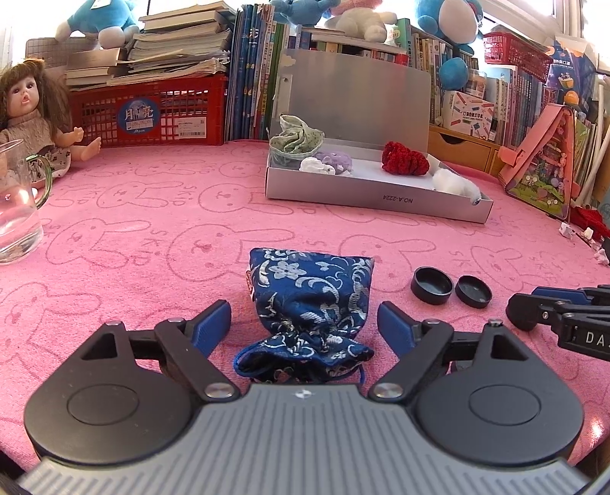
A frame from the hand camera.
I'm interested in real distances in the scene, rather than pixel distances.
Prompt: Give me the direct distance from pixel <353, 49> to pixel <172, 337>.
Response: Approximately 24.2 in.

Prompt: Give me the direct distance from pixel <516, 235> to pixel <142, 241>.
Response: Approximately 17.9 in.

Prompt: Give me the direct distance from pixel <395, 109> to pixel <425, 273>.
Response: Approximately 16.9 in.

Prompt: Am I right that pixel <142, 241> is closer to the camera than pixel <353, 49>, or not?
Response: Yes.

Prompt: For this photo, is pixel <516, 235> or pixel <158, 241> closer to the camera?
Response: Pixel <158, 241>.

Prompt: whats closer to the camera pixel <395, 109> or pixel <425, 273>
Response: Pixel <425, 273>.

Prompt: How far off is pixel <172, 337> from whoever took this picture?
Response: Approximately 3.2 in.

